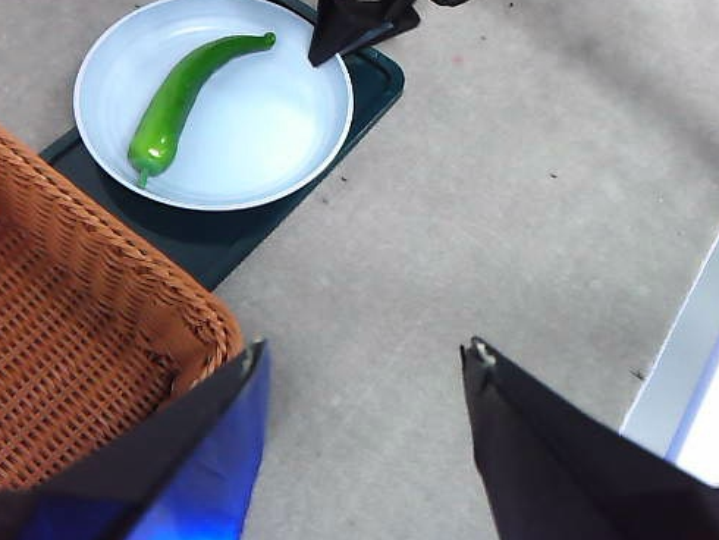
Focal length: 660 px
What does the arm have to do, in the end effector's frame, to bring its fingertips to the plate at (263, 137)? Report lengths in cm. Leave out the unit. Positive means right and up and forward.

(-8.1, -4.2, 38.7)

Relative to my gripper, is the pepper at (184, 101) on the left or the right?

left

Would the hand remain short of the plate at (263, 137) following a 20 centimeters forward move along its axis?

Yes

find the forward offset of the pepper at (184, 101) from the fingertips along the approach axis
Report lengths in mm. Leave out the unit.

383

